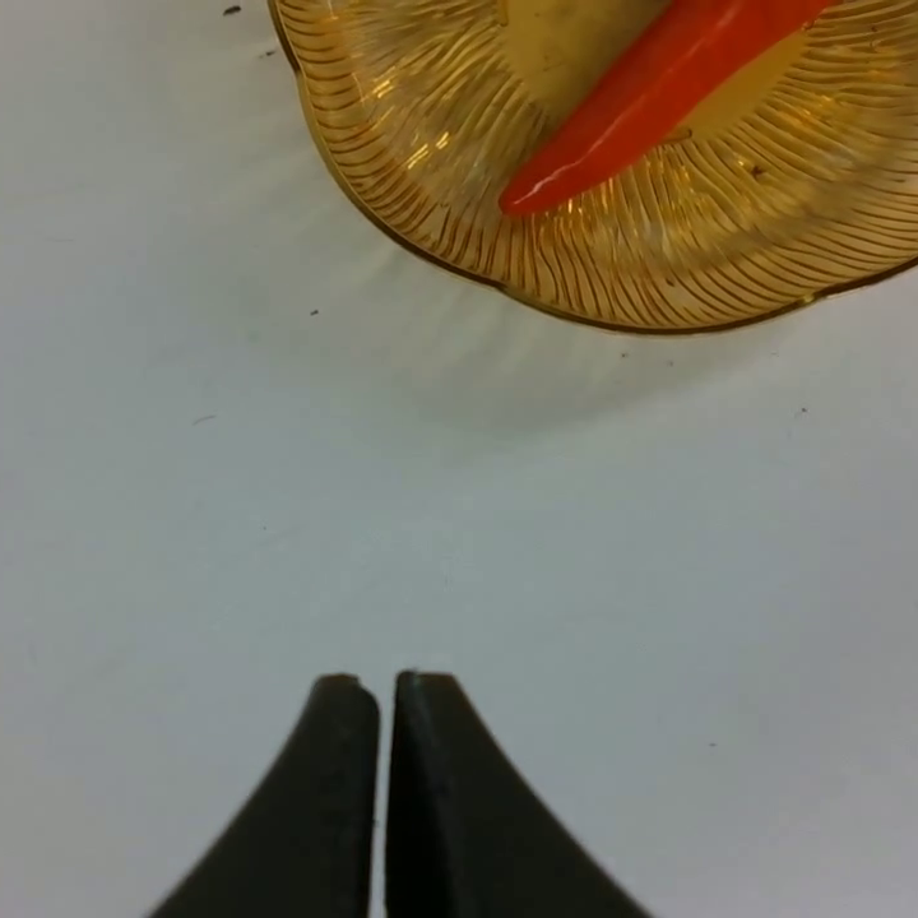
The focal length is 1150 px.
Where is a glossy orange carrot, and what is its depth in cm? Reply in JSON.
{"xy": [704, 40], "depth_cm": 34.9}
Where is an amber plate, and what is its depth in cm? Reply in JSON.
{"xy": [857, 151], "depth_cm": 36.8}
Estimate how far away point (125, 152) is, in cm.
40.3
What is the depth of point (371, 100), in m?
0.373
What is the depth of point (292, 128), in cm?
39.8
